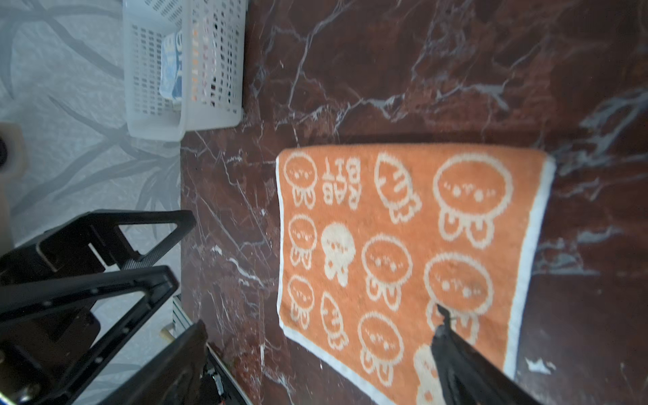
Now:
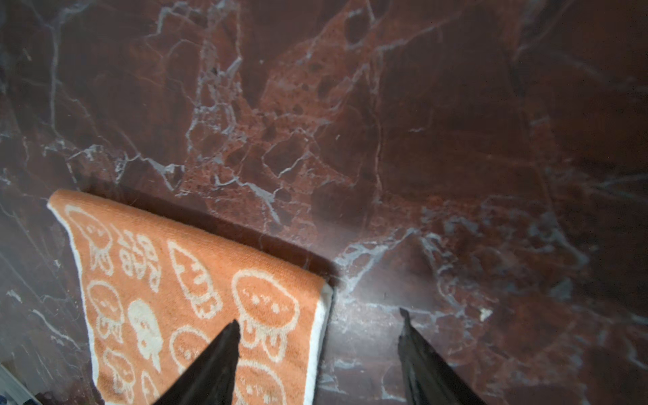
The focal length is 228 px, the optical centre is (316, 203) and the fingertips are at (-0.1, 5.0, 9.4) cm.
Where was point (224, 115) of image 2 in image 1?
[453, 40]
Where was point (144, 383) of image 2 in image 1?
[324, 304]
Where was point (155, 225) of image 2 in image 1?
[368, 146]
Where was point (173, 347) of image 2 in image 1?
[365, 256]
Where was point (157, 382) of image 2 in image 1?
[339, 298]
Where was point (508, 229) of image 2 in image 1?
out of view
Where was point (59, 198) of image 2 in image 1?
[286, 151]
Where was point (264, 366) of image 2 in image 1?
[465, 257]
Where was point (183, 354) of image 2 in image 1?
[374, 262]
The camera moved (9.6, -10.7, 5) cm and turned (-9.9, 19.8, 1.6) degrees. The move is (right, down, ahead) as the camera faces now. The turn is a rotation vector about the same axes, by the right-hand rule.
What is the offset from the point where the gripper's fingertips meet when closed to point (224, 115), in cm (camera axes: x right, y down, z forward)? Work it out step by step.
In image 1: (453, 40)
Lens distortion: small
With the camera's turn undone = (453, 40) rotated by (9.9, -19.8, -1.6) degrees = (368, -2)
Disparity in x = 368 - 224 = 144 px
Pixels from centre = 368 - 316 = 52 px
Depth = (focal length * move right - pixels from centre * move ahead) / disparity = (228 * 9.6 - 52 * 5) / 144 = (2188.8 - 260) / 144 = 1928.8 / 144 = 13.4 cm
Right of the camera: about -5.4 cm
Down from the camera: about -4.8 cm
From the fingertips = (right, down, depth) - fingertips = (-5.4, -4.8, 13.4) - (-0.1, 5.0, 9.4) = (-5.3, -9.8, 4.0) cm
Would the fingertips close on that exact spot? no
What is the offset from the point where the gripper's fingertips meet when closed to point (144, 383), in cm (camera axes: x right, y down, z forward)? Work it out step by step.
In image 1: (324, 304)
Lens distortion: small
With the camera's turn undone = (324, 304) rotated by (9.9, -19.8, -1.6) degrees = (247, 264)
Disparity in y = 264 - 383 = -119 px
Pixels from centre = 264 - 203 = 61 px
Depth = (focal length * move down - pixels from centre * move ahead) / disparity = (228 * (-10.7) - 61 * 5) / (-119) = (-2439.6 - 305) / (-119) = -2744.6 / (-119) = 23.1 cm
Right of the camera: about -17.4 cm
Down from the camera: about 17.1 cm
From the fingertips = (right, down, depth) - fingertips = (-17.4, 17.1, 23.1) - (-0.1, 5.0, 9.4) = (-17.3, 12.1, 13.7) cm
Would the fingertips close on that exact spot? no
